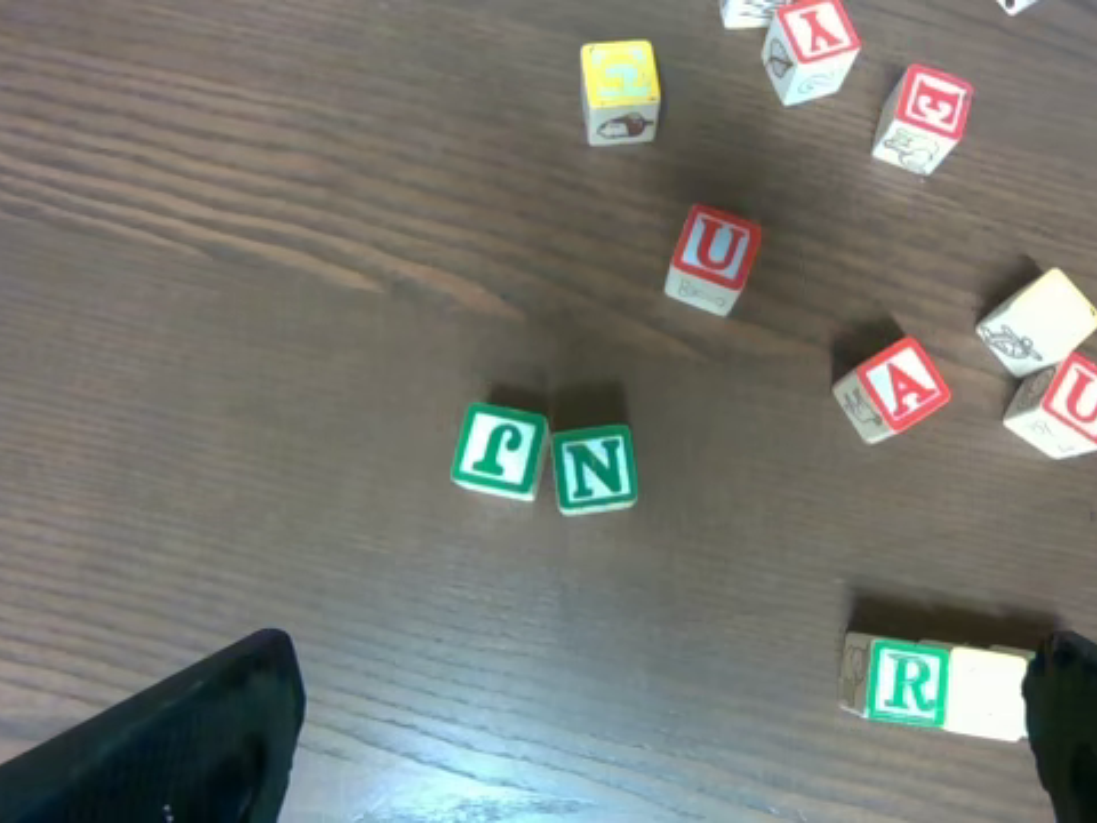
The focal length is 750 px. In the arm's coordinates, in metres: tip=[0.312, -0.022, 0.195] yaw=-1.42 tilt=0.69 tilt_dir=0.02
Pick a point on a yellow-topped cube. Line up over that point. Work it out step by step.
Yellow-topped cube: at (618, 78)
Spot straight below the gripper: (594, 615)
Error right in the picture ≈ 0.002 m
Error up in the picture ≈ 0.215 m
Picture right, in the arm's axes = (cos(yaw), sin(yaw)) = (cos(-1.42), sin(-1.42)) = (0.150, -0.989)
Picture up, in the arm's axes = (-sin(yaw), cos(yaw)) = (0.989, 0.150)
Move = error right × picture right + error up × picture up = 0.002 × (0.150, -0.989) + 0.215 × (0.989, 0.150) = (0.213, 0.030) m
Goal = tip + move = (0.312, -0.022) + (0.213, 0.030) = (0.525, 0.008) m
Distance to move = √(0.213² + 0.030²) = 0.215 m
Already lined up (within 0.02 m)? 0.215 ≥ 0.02, so no
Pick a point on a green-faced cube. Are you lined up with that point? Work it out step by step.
Green-faced cube: at (501, 437)
Spot straight below the gripper: (594, 615)
Error right in the picture ≈ -0.037 m
Error up in the picture ≈ 0.064 m
Picture right, in the arm's axes = (cos(yaw), sin(yaw)) = (cos(-1.42), sin(-1.42)) = (0.150, -0.989)
Picture up, in the arm's axes = (-sin(yaw), cos(yaw)) = (0.989, 0.150)
Move = error right × picture right + error up × picture up = -0.037 × (0.150, -0.989) + 0.064 × (0.989, 0.150) = (0.058, 0.046) m
Goal = tip + move = (0.312, -0.022) + (0.058, 0.046) = (0.370, 0.024) m
Distance to move = √(0.058² + 0.046²) = 0.074 m
Lined up (within 0.02 m)? 0.074 ≥ 0.02, so no
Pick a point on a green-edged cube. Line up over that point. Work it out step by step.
Green-edged cube: at (892, 673)
Spot straight below the gripper: (594, 615)
Error right in the picture ≈ 0.106 m
Error up in the picture ≈ -0.019 m
Picture right, in the arm's axes = (cos(yaw), sin(yaw)) = (cos(-1.42), sin(-1.42)) = (0.150, -0.989)
Picture up, in the arm's axes = (-sin(yaw), cos(yaw)) = (0.989, 0.150)
Move = error right × picture right + error up × picture up = 0.106 × (0.150, -0.989) + (-0.019) × (0.989, 0.150) = (-0.003, -0.108) m
Goal = tip + move = (0.312, -0.022) + (-0.003, -0.108) = (0.309, -0.130) m
Distance to move = √((-0.003)² + (-0.108)²) = 0.108 m
Already lined up (within 0.02 m)? 0.108 ≥ 0.02, so no
